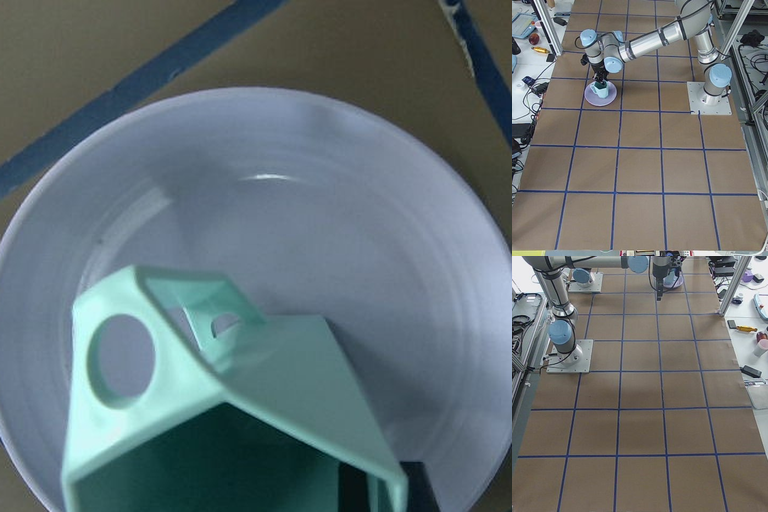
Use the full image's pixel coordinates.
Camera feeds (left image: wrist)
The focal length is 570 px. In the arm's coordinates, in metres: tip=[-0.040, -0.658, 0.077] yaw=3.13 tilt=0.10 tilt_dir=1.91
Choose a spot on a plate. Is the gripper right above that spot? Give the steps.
Plate: at (383, 219)
Going straight down, the gripper lands at: (382, 497)
Offset right in the picture ≈ 0.009 m
Offset up in the picture ≈ 0.073 m
Picture right, in the arm's axes = (cos(yaw), sin(yaw)) = (cos(3.13), sin(3.13)) = (-1.000, 0.012)
Picture up, in the arm's axes = (-sin(yaw), cos(yaw)) = (-0.012, -1.000)
Move = offset right × picture right + offset up × picture up = 0.009 × (-1.000, 0.012) + 0.073 × (-0.012, -1.000) = (-0.010, -0.073) m
New position = tip + move = (-0.040, -0.658) + (-0.010, -0.073) = (-0.050, -0.731) m
Distance to move = √((-0.010)² + (-0.073)²) = 0.074 m
Lined up (within 0.02 m)? 0.074 ≥ 0.02, so no
